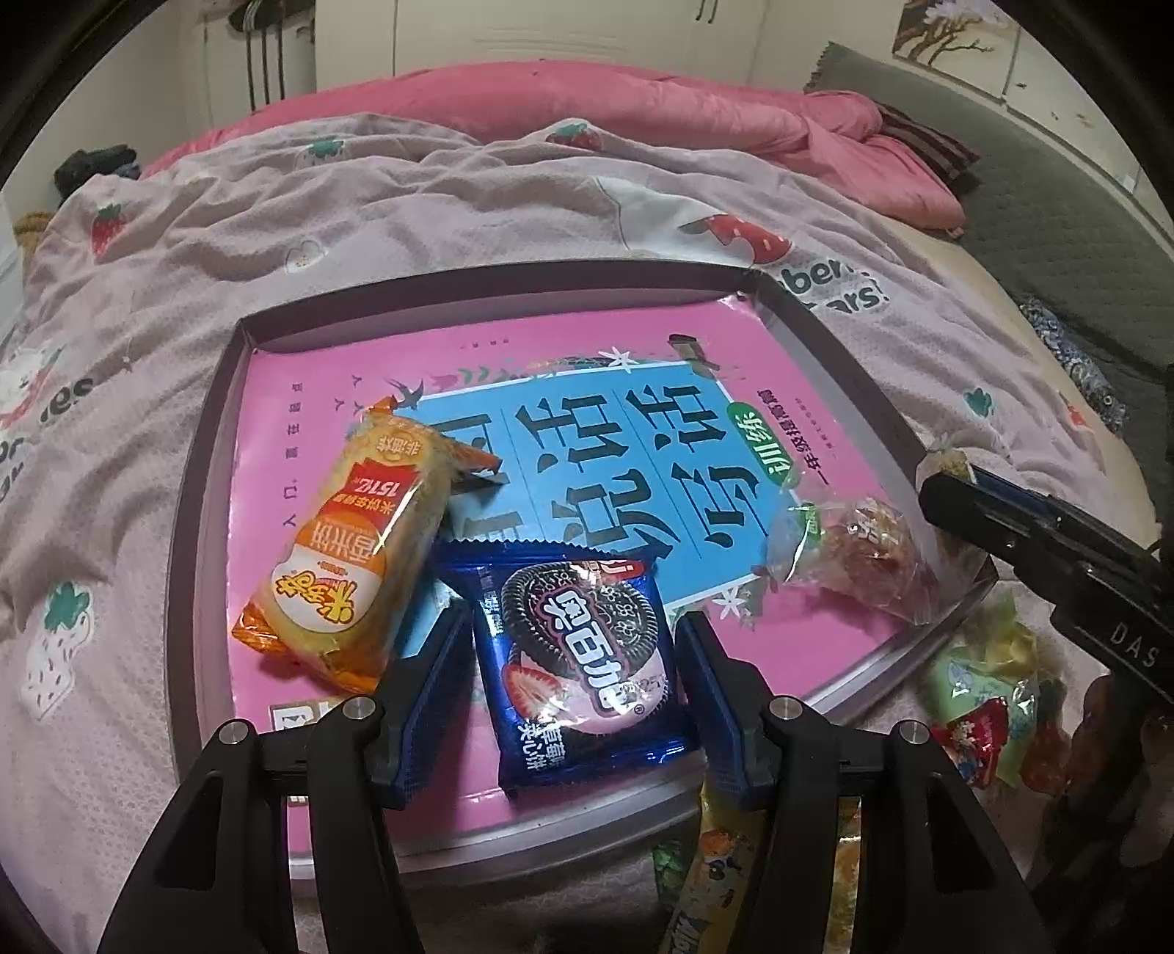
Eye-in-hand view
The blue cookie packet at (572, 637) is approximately 4.9 cm in width.
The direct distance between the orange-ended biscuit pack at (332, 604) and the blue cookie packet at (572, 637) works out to 6.3 cm.
